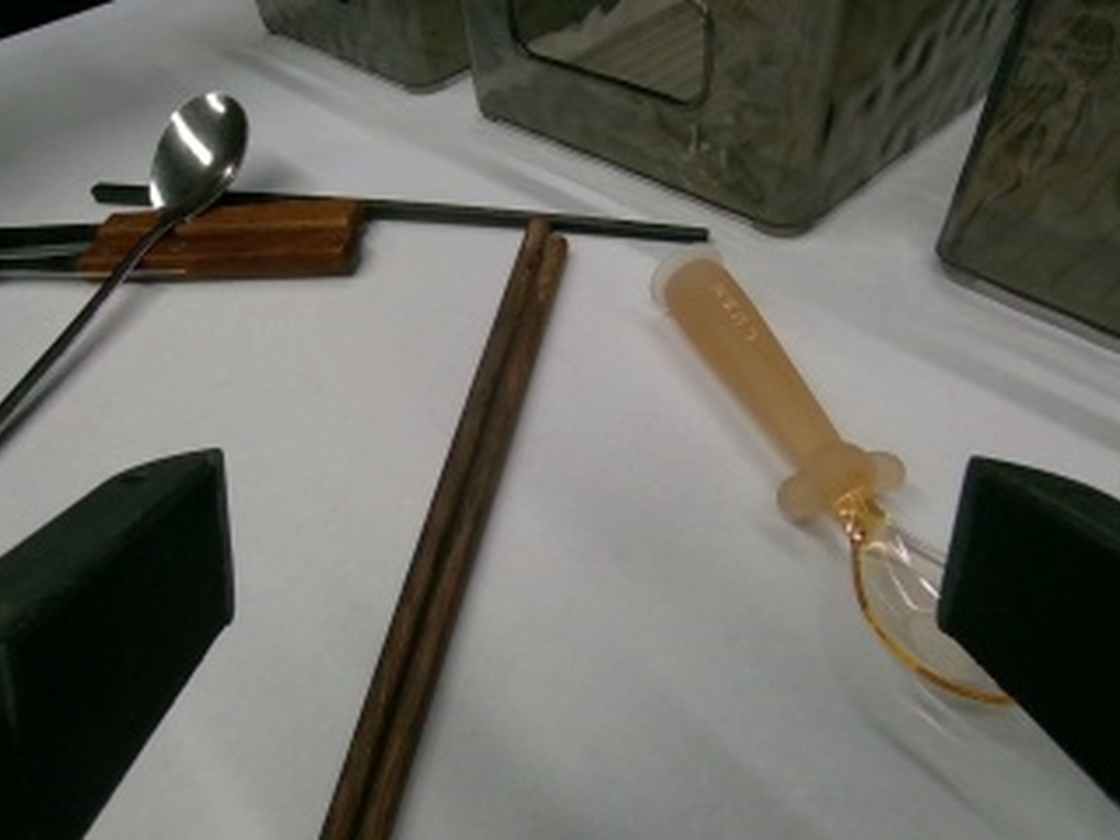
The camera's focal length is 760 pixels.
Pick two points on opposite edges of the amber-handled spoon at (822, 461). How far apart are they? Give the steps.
Physical size ~ 12.6 cm
Opposite edges: (672, 260), (1004, 703)
Size in pixels = sqrt((1004 - 672)**2 + (703 - 260)**2) = 554 px
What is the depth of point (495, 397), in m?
0.193
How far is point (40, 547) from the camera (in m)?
0.068
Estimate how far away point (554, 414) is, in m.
0.188
